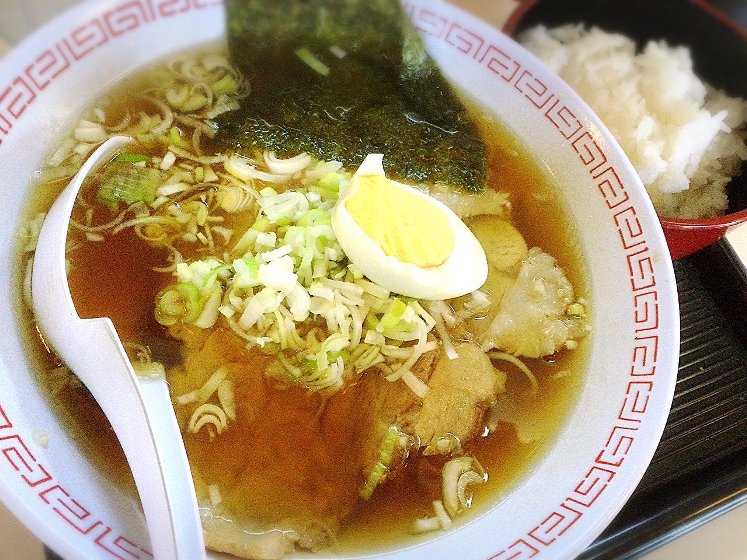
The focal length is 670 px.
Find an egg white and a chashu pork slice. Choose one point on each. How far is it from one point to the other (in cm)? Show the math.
Egg white: at (409, 273), depth ≈ 20.4 cm
Chashu pork slice: at (456, 399), depth ≈ 21.4 cm
Difference across the image ≈ 4.3 cm
Depth difference = 21.4 - 20.4 = 1.0 cm
Straight-line distance = sqrt(difference across the image^2 + depth difference^2) = sqrt(4.3^2 + 1.0^2) = 4.4 cm
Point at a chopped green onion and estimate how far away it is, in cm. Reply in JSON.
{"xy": [178, 304], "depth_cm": 21.4}
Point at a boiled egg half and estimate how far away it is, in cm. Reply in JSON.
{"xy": [406, 237], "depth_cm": 20.5}
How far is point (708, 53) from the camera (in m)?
0.228
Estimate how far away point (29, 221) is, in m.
0.214
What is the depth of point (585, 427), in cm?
20.8
